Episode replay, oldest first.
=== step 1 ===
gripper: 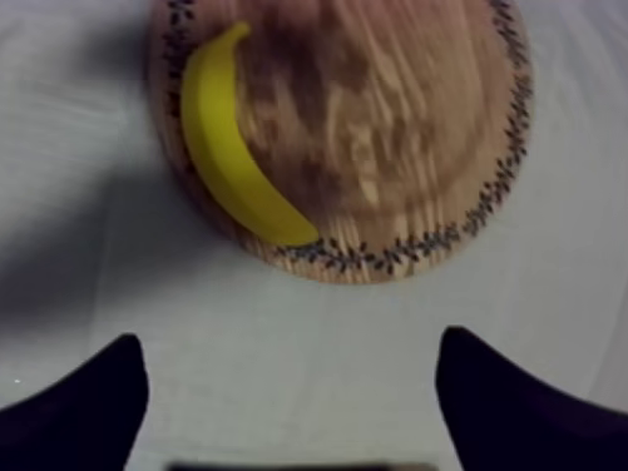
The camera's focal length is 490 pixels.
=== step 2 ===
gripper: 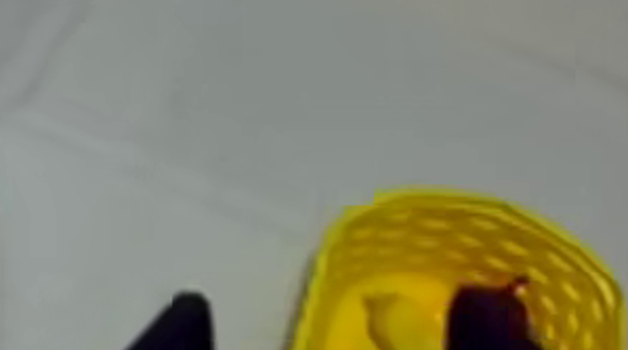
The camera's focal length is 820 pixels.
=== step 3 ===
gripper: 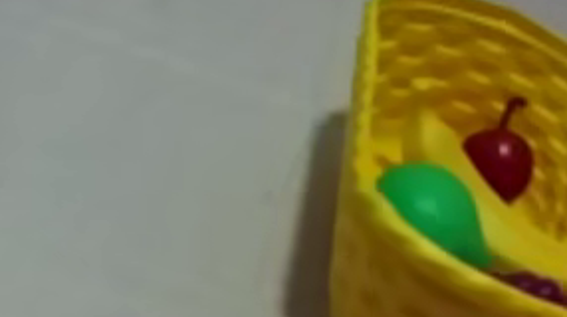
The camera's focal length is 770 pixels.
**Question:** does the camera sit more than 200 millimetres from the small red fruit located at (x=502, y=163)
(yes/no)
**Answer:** yes

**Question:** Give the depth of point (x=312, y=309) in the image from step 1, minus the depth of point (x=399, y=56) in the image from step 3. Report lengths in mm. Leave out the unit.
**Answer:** -75

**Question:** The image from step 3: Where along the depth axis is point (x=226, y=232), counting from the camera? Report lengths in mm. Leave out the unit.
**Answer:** 382

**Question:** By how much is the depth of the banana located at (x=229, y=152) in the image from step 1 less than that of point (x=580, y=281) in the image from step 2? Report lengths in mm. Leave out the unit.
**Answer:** 166

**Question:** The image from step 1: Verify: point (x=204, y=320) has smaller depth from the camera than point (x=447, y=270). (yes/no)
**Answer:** yes

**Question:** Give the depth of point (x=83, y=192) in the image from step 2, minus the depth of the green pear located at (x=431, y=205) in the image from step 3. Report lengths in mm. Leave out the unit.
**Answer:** 144

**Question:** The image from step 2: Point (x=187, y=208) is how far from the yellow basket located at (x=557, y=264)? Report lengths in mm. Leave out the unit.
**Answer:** 227

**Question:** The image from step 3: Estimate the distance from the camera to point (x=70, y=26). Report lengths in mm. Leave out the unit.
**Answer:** 470

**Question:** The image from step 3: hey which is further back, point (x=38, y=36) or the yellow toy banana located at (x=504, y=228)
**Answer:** point (x=38, y=36)

